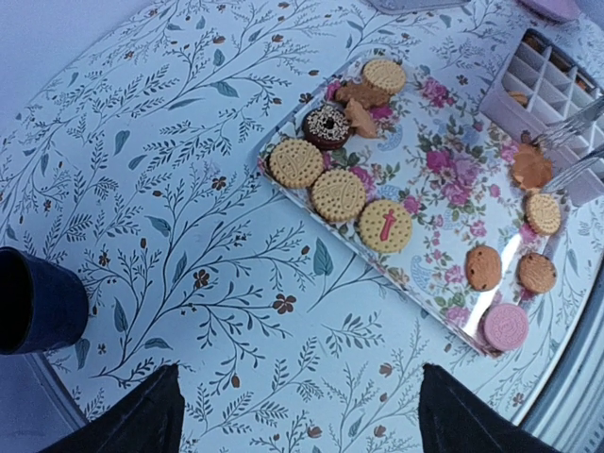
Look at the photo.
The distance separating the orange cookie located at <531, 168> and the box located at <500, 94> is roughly 0.082 m.
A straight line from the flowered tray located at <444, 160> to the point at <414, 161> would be 0.033 m long.
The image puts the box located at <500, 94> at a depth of 0.270 m.
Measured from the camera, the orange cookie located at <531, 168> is 0.269 m away.
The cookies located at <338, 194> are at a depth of 0.278 m.
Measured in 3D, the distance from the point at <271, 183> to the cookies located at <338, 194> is 0.063 m.
